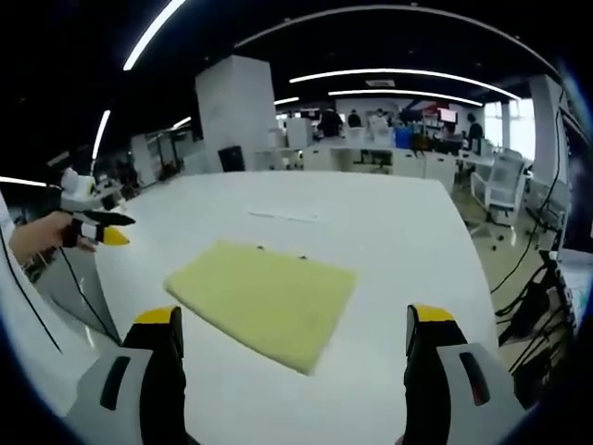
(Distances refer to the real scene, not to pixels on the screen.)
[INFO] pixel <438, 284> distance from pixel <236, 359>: 380 mm
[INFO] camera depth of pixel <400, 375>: 169 mm
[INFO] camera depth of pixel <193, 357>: 226 mm
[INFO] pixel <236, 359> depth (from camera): 229 mm
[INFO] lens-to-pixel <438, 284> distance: 292 mm
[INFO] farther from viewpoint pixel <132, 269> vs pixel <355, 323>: pixel <132, 269>
